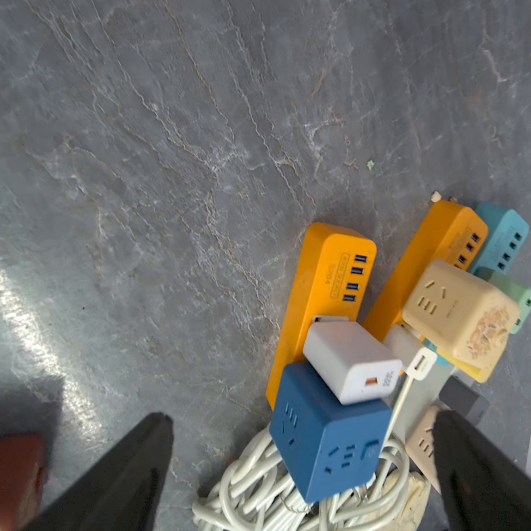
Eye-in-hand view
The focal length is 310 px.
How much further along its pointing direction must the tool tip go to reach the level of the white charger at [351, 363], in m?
0.082 m.

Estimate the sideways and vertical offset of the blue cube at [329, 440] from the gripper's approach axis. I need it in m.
Right 0.021 m, down 0.094 m.

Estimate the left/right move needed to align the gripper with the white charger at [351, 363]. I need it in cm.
Right 3.5 cm.

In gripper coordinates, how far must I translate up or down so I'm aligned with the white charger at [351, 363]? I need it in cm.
Down 5.8 cm.

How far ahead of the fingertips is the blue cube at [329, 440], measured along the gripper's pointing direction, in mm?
59 mm.

